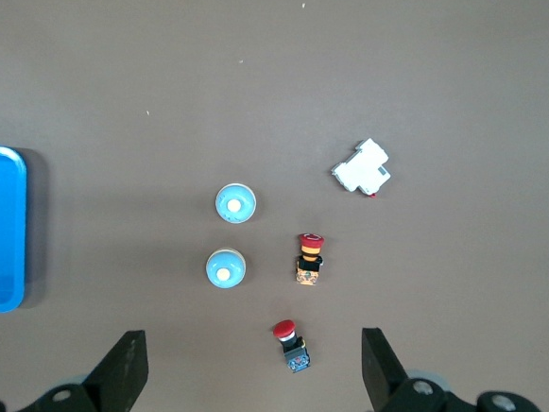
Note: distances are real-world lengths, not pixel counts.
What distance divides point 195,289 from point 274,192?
209 mm

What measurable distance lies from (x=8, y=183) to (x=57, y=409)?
61.7 cm

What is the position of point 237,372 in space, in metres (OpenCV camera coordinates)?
(-0.063, 0.286, 0.628)

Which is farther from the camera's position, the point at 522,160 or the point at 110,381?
the point at 522,160

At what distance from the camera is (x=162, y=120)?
22.72 inches

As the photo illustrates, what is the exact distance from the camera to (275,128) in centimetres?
57.9

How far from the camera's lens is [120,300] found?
0.613 m

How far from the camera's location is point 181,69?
566mm

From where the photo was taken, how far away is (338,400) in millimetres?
634

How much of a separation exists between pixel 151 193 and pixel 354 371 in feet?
1.496

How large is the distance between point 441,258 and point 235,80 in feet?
1.449

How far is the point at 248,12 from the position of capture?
1.822ft

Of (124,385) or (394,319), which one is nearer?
(124,385)

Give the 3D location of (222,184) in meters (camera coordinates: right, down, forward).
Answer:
(-0.083, -0.034, 0.591)

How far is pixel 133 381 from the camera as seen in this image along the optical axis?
0.137 m

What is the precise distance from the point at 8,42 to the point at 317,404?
0.773m

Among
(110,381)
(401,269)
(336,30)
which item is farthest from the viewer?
(401,269)

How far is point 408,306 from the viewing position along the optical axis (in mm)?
612

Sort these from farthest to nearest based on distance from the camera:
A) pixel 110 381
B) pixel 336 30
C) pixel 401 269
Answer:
pixel 401 269, pixel 336 30, pixel 110 381

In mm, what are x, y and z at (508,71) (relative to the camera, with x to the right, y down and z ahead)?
(369, -212, 564)

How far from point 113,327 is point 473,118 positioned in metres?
0.684

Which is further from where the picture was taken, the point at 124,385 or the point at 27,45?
the point at 27,45

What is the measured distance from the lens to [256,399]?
0.634 m
